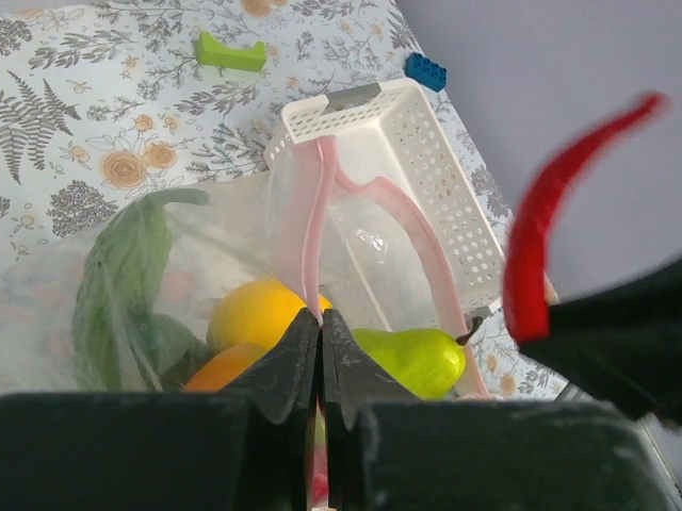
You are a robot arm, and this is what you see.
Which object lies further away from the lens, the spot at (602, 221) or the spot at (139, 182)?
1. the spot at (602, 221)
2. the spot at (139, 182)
1
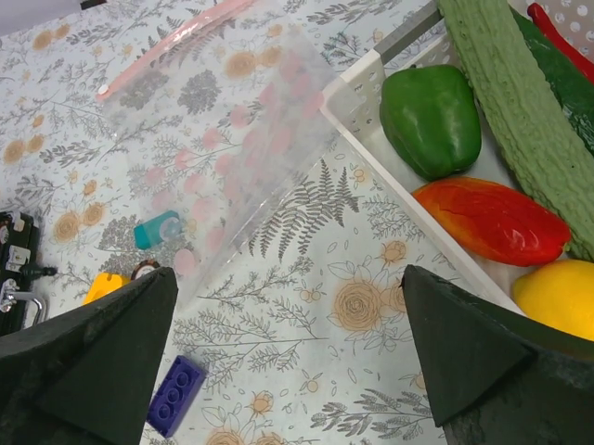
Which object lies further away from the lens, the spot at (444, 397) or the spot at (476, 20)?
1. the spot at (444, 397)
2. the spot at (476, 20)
2
